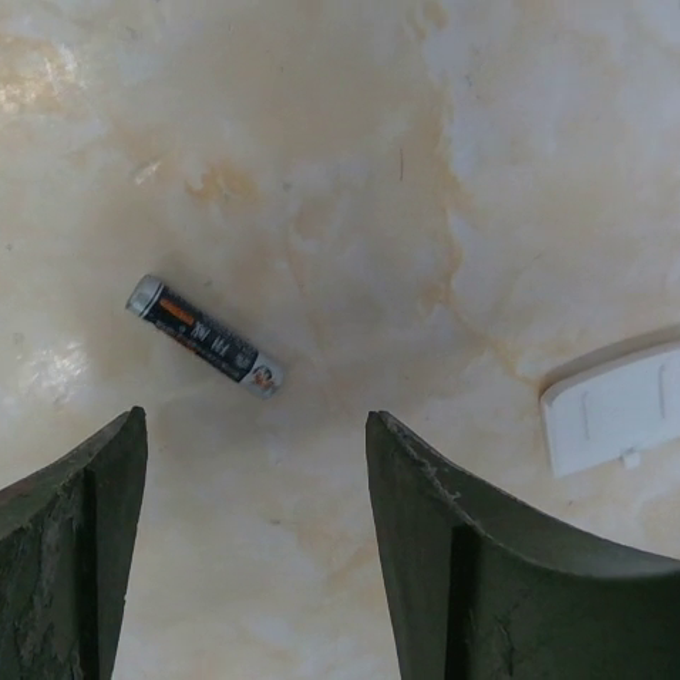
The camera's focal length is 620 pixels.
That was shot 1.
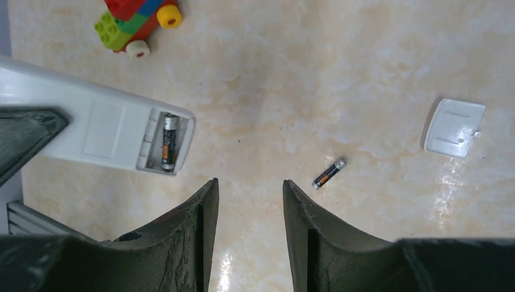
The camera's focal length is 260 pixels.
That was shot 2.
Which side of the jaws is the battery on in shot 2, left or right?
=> right
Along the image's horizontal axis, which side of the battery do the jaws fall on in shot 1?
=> right
